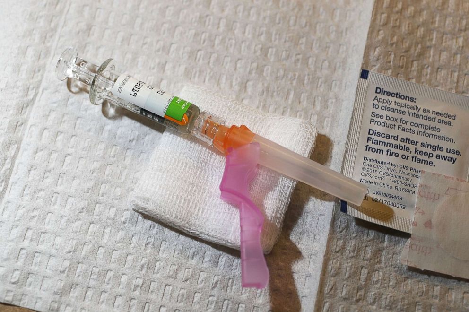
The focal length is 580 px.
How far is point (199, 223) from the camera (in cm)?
20.6
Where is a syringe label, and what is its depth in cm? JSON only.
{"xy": [150, 98], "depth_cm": 20.5}
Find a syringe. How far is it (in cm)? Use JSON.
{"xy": [200, 123], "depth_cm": 21.0}
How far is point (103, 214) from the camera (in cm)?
21.5
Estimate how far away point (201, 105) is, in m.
0.215
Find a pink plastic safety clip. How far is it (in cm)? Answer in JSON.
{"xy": [247, 212], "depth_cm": 20.1}
